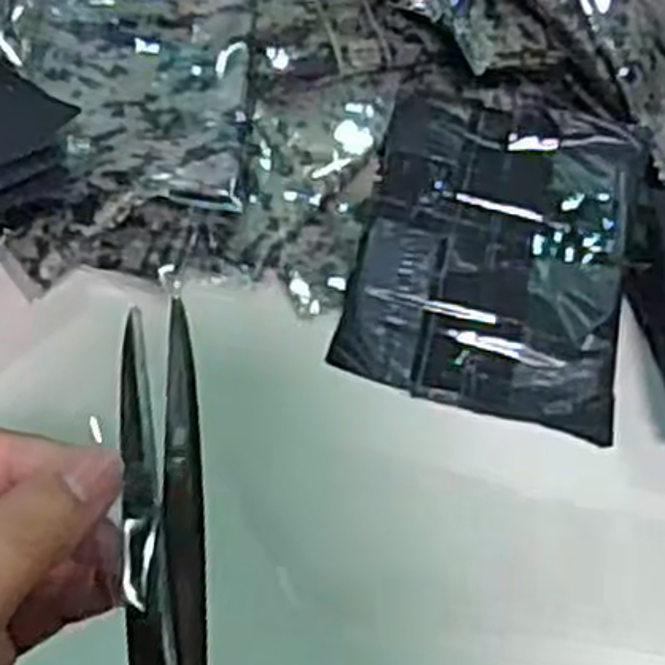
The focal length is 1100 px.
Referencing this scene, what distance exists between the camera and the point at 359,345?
1.756 feet

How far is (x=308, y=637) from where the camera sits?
1.438ft

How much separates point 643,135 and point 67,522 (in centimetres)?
41.4

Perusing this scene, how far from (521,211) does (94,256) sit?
8.52 inches

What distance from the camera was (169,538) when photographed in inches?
10.93

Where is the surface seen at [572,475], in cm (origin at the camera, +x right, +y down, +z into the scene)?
(10.5, 6.2, 50.7)

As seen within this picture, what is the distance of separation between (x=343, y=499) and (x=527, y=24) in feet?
0.881

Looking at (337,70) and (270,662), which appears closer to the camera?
(270,662)

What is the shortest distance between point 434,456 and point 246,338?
102mm

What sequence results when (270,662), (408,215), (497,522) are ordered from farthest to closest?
(408,215), (497,522), (270,662)

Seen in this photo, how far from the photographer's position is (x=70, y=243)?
0.534 meters

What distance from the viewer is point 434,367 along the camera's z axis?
1.748 feet

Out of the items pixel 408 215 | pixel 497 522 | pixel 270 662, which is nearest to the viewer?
pixel 270 662

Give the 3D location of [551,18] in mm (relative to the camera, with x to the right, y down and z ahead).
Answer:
(113, -162, 569)

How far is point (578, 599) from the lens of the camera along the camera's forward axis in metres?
0.466

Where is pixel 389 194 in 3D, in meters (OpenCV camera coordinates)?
(0.029, -0.070, 0.562)

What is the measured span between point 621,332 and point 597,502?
9.4 cm

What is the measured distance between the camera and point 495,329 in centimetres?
54.2

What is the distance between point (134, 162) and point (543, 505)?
0.248 metres

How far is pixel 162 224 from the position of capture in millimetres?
545

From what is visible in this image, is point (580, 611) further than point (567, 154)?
No

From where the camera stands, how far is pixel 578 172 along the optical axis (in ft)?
1.889

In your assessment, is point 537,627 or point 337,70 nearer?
point 537,627
